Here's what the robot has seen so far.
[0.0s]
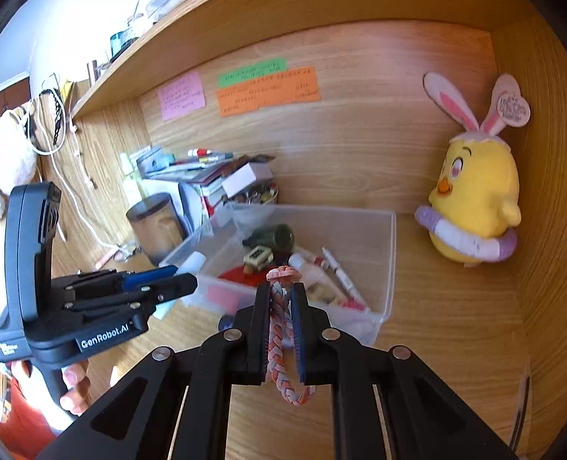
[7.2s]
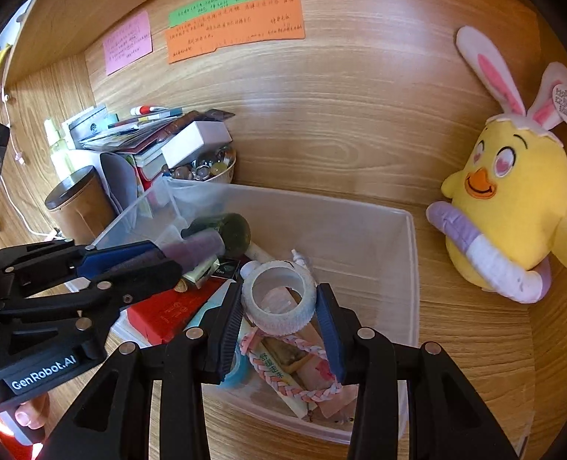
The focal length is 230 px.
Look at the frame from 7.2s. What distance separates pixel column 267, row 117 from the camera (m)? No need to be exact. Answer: About 0.28m.
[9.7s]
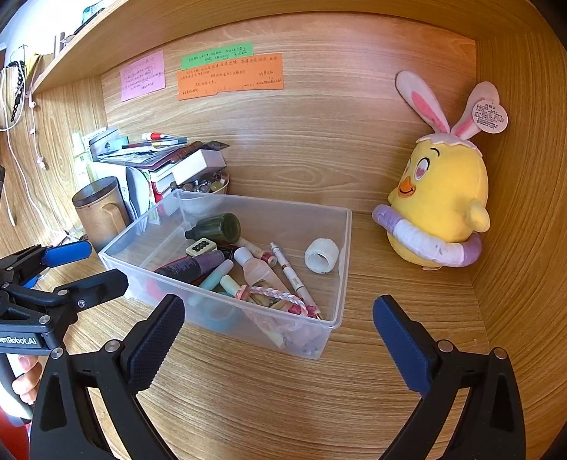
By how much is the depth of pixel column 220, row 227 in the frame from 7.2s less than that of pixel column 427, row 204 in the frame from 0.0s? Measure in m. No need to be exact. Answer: 0.17m.
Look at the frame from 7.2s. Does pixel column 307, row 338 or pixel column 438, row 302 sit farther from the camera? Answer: Pixel column 438, row 302.
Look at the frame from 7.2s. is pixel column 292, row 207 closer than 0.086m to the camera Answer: No.
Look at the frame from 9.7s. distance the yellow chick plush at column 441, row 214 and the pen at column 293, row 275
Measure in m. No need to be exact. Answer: About 0.18m.
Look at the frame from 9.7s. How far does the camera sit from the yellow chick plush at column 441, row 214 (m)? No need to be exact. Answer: About 0.21m.
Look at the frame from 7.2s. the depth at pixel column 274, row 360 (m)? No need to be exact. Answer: About 0.14m.
